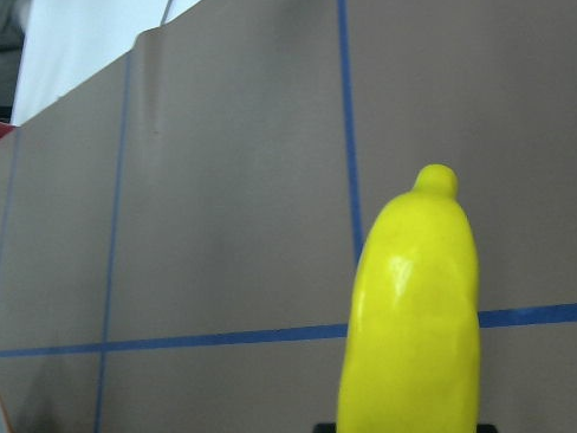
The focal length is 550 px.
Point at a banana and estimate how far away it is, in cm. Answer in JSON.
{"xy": [410, 372], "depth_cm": 12.9}
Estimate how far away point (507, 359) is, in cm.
32.9
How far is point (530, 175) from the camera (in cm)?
34.6
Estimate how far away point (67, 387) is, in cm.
61.5
